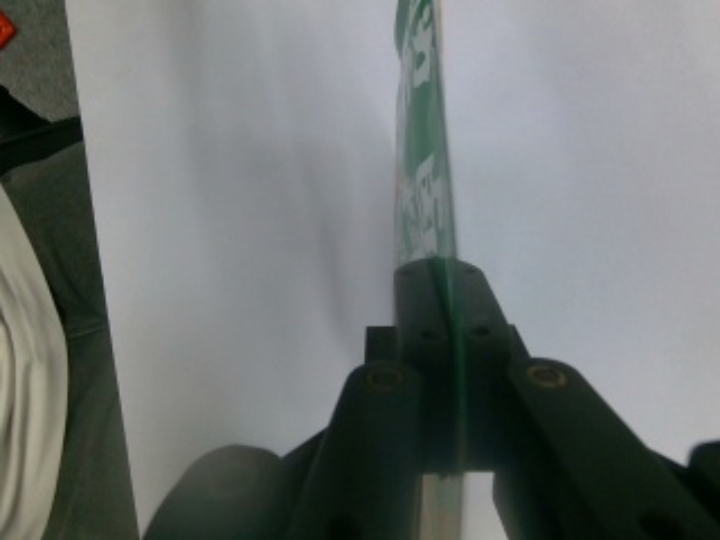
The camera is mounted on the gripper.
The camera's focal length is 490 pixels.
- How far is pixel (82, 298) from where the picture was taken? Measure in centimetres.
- That's 44.7cm.
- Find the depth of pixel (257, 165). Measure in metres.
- Pixel (257, 165) sits about 0.305m away.
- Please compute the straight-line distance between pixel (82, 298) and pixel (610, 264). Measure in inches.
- It comes to 16.8in.
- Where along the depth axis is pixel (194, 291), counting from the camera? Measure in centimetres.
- Depth: 30.9cm.
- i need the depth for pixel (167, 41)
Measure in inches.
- The depth is 12.5in.
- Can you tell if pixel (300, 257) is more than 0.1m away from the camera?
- Yes.
